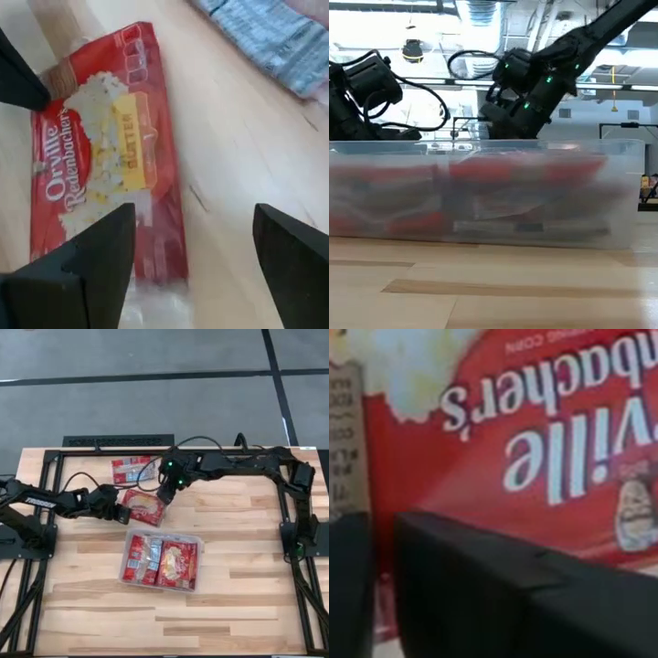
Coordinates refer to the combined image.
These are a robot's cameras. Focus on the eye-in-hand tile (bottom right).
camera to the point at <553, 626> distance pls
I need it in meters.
Its depth is about 0.070 m.
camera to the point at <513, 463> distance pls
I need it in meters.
Its depth is about 0.130 m.
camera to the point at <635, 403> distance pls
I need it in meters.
Its depth is about 0.145 m.
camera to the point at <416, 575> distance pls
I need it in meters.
Its depth is about 0.079 m.
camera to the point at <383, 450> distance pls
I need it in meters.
Its depth is about 0.116 m.
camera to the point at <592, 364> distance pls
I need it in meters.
Its depth is about 0.139 m.
